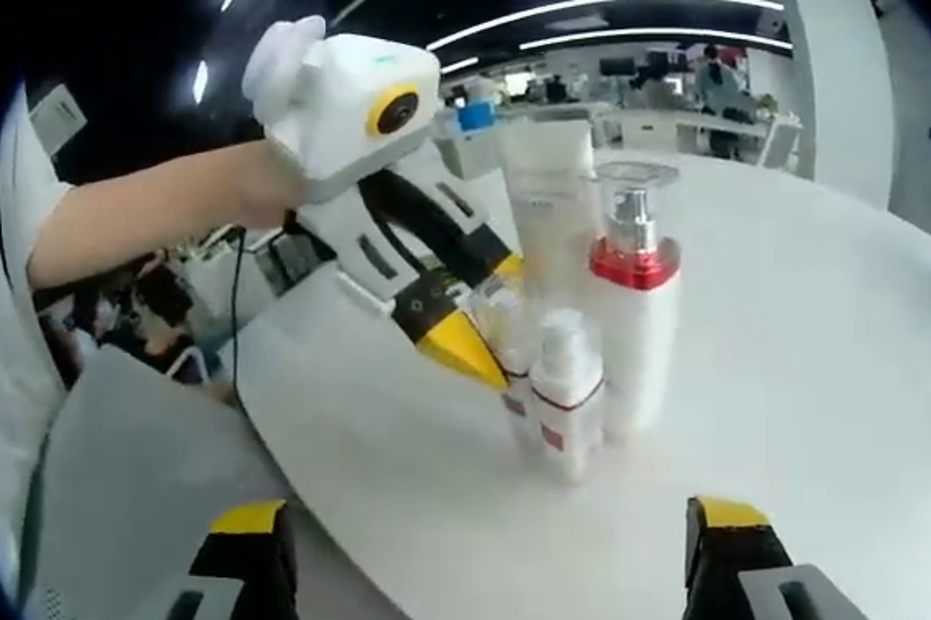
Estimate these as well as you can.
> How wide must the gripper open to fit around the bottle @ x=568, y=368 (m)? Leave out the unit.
0.032
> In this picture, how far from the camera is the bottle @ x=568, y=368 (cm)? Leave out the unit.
14.0
